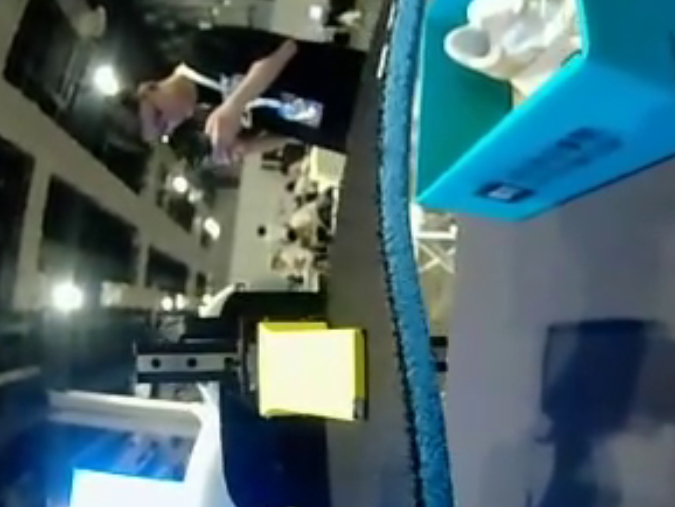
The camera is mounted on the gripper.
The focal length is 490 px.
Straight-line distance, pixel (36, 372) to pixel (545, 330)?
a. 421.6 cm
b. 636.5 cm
b. 636.5 cm
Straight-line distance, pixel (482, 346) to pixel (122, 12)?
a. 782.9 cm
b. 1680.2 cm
a. 782.9 cm
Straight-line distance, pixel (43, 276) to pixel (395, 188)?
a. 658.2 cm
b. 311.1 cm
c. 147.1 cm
a. 658.2 cm
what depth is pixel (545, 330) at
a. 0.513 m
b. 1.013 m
a. 0.513 m
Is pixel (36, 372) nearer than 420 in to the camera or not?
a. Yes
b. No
a. Yes
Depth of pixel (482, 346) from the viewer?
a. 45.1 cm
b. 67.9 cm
b. 67.9 cm
